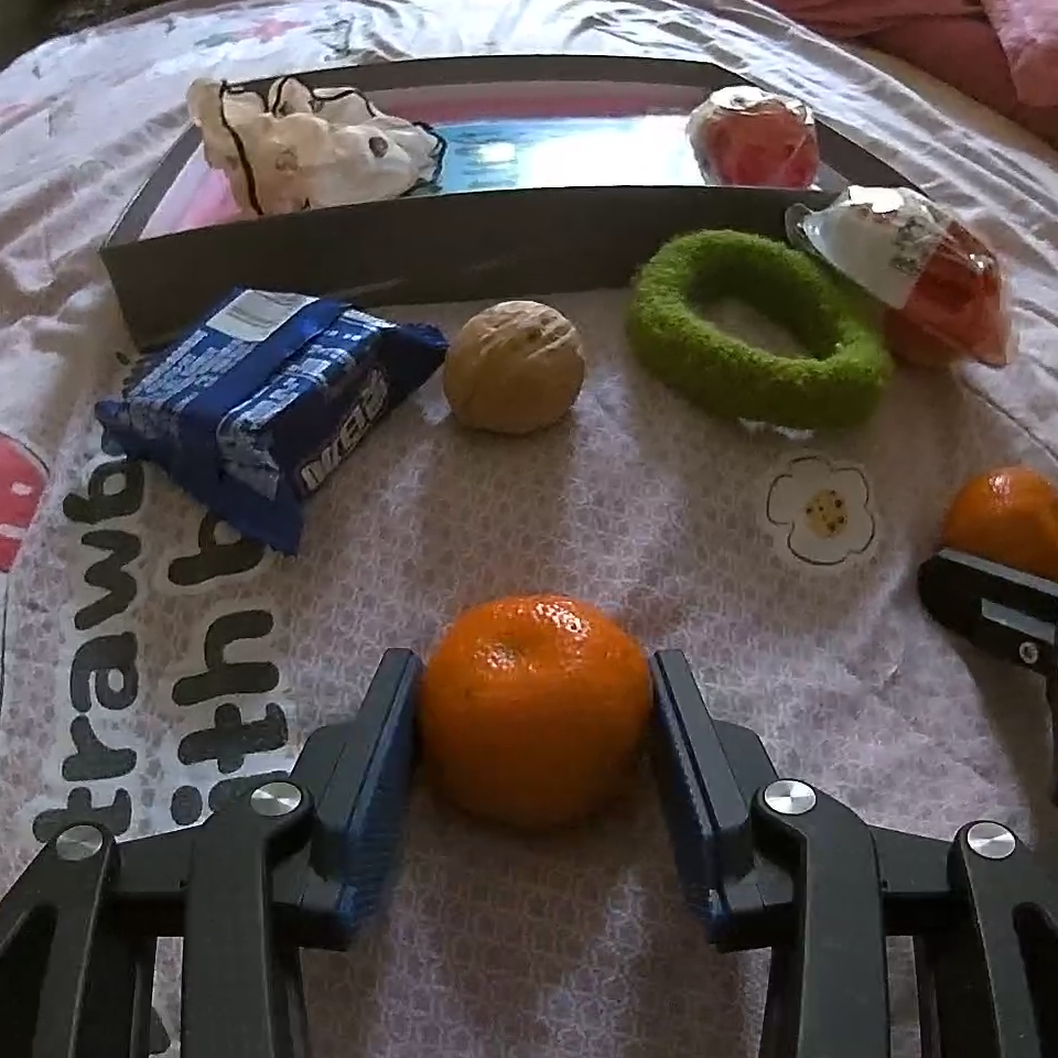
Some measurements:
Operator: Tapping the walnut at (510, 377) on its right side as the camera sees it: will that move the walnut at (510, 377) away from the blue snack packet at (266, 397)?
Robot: no
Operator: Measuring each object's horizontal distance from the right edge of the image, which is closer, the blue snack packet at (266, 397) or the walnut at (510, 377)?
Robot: the walnut
